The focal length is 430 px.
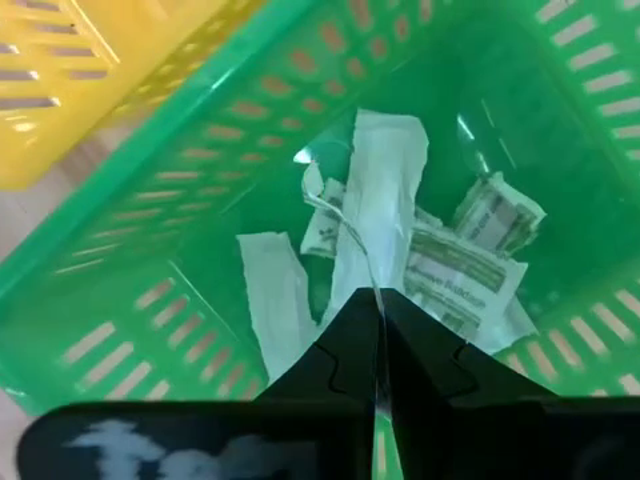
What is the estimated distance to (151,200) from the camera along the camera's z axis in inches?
3.73

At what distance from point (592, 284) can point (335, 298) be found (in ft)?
0.243

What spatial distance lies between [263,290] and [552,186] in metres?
0.089

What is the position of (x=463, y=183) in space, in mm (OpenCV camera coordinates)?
(40, -16, 120)

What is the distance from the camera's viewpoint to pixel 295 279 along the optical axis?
13.3 cm

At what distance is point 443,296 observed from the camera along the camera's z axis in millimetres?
120

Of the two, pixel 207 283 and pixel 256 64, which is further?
pixel 207 283

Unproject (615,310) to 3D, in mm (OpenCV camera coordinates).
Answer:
(80, 19, 112)

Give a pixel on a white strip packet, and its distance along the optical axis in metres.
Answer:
(380, 187), 0.117 metres

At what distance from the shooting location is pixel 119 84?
0.073 meters

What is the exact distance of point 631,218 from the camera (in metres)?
0.114

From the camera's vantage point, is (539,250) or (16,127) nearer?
(16,127)

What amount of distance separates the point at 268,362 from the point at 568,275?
95 millimetres

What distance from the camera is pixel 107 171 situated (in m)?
0.079

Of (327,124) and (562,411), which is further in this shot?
(327,124)

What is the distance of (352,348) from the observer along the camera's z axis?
0.073 meters

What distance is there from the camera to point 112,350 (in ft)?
0.369

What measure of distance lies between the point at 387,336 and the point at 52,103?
9.1 cm
